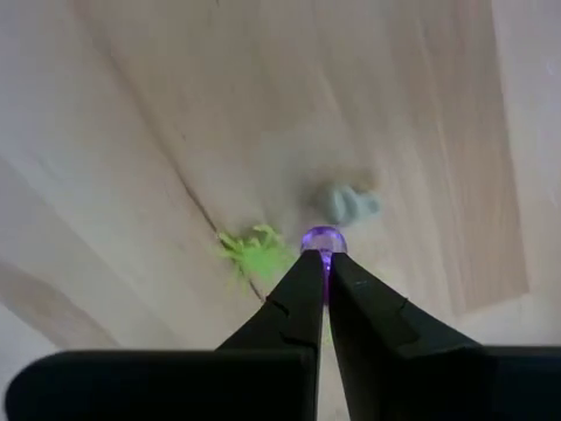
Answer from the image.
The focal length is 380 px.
Looking through the camera, the purple trinket at <323, 241> is about 12.4 centimetres away.
Point <470, 270> is more remote from the camera than point <416, 68> by 3.8 centimetres.
From the viewpoint of this photo, the yellow-green trinket at <255, 253> is 12.7 centimetres away.
Of the pair point <283, 228> and point <427, 304>, the one farther out is point <427, 304>.
